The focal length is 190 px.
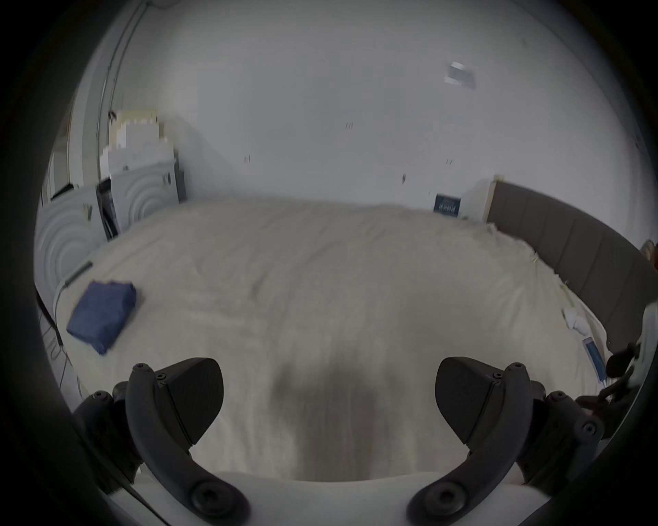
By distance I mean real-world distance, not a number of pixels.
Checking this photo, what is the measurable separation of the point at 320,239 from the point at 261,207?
0.491 metres

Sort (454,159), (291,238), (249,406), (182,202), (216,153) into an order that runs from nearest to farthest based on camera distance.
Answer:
(249,406)
(291,238)
(454,159)
(216,153)
(182,202)

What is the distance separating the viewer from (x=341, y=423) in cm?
16.4

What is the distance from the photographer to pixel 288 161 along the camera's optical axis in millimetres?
1053

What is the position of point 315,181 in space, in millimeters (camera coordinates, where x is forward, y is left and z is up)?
(1095, 87, 492)

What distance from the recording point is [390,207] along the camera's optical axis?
97.6 cm

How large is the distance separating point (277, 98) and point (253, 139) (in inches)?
12.07

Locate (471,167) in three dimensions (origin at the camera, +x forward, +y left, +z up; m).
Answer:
(0.891, -0.869, 0.592)

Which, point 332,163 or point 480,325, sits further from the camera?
point 332,163

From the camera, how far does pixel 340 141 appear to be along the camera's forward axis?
0.964 m

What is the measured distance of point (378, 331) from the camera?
0.283 metres

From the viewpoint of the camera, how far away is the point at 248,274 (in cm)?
38.6

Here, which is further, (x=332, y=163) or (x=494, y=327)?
(x=332, y=163)

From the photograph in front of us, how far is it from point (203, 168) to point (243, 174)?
0.371m

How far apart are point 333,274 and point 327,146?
0.906 m

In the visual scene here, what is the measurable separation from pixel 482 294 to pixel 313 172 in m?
1.044

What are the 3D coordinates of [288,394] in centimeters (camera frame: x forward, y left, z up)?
(19.0, 4.8, -15.2)

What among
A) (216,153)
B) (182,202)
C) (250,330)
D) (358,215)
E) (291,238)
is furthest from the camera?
(182,202)

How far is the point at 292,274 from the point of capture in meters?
0.397

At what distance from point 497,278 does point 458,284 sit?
0.166 meters

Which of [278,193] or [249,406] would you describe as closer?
[249,406]

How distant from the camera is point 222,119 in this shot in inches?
36.74

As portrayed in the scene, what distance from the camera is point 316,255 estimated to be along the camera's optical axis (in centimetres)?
46.9
